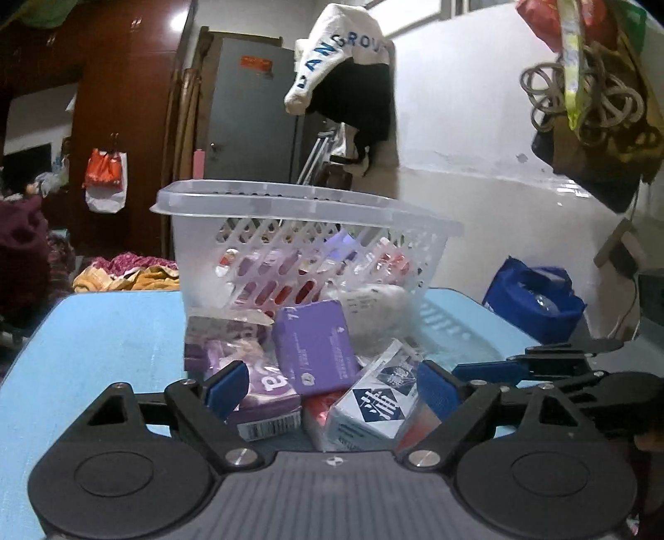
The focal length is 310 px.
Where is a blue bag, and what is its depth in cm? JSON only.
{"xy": [538, 300], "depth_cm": 63.1}
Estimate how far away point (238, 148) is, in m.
2.286
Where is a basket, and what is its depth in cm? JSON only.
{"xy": [264, 246], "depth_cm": 22.0}
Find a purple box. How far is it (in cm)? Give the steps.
Position in the image: (316, 360)
Edge pixels: (306, 305), (323, 392)
Size in pixels = √((323 − 306)² + (392 − 305)²) = 89 px
Actual size ≈ 5.3 cm
Distance from the camera = focal length × actual size ÷ size in pixels = 310 × 5.3 ÷ 89 = 18.5 cm
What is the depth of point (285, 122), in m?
2.368
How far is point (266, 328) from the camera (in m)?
0.220
